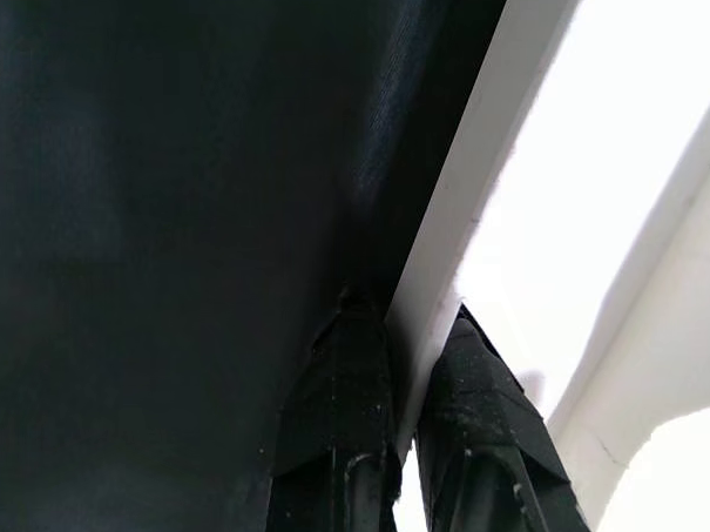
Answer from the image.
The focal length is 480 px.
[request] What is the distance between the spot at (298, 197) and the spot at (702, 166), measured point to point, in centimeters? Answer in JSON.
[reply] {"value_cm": 9.0}
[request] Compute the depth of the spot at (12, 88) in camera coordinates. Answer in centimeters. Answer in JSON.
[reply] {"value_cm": 9.0}
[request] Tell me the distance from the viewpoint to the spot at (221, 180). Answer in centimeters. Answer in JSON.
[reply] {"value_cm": 9.7}
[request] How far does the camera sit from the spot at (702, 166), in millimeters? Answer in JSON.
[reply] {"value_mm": 107}
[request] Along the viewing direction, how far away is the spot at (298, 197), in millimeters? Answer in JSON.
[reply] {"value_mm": 99}
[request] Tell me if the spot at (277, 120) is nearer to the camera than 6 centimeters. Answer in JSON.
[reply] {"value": false}
